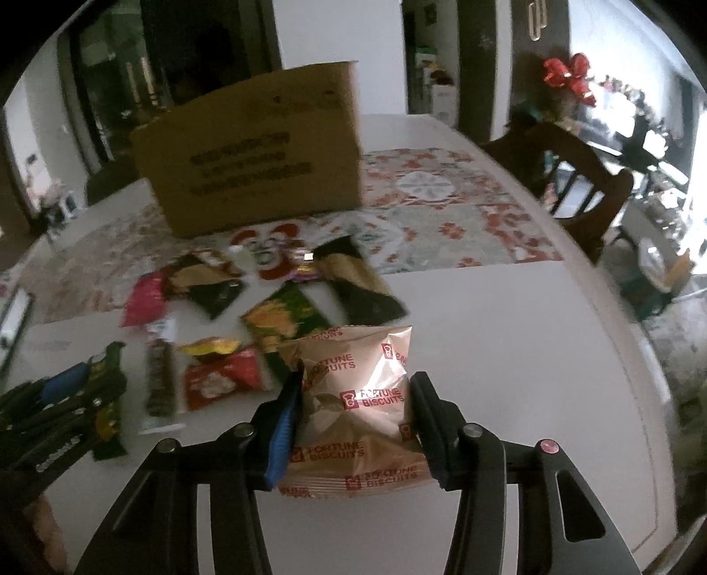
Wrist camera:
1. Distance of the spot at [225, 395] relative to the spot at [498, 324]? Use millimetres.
183 millimetres
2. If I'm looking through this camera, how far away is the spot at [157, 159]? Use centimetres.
18.5 centimetres
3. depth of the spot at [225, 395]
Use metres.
0.145 metres
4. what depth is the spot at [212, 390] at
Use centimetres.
13.9 centimetres
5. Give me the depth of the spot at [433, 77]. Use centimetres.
249.2 centimetres
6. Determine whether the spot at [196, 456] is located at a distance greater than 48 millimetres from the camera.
yes
